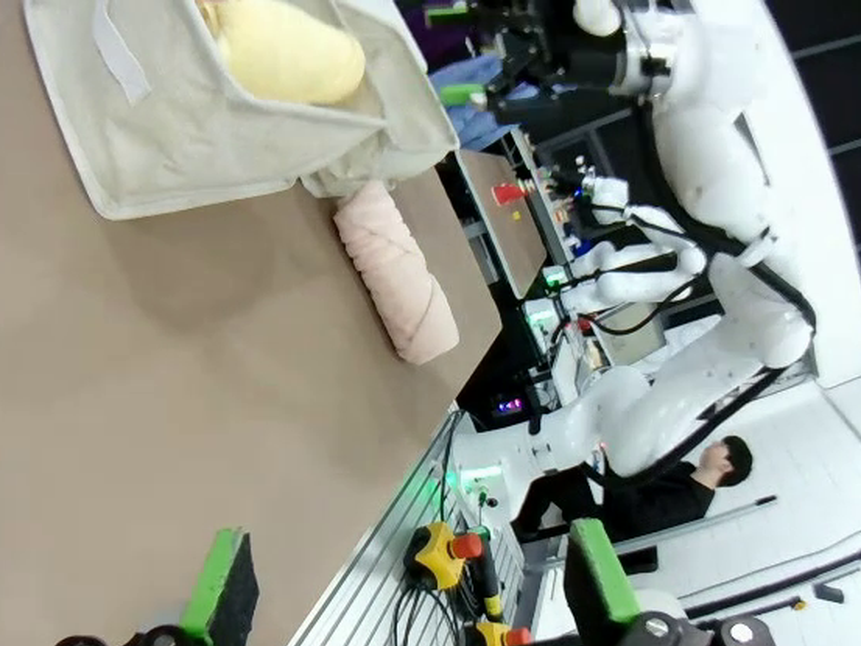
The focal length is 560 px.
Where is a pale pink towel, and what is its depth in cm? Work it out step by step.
Pixel: (396, 268)
Opposite edges: (356, 193), (436, 357)
Apparent span = √((436 - 356)² + (357 - 193)²) = 182 px
Real span ≈ 20.9 cm
Distance = focal length × real span / apparent span = 560 × 20.9 / 182 = 64.3 cm
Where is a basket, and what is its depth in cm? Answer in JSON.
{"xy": [168, 125], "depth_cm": 30.0}
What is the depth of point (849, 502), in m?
2.36
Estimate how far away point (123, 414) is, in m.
0.31
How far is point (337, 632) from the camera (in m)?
0.63
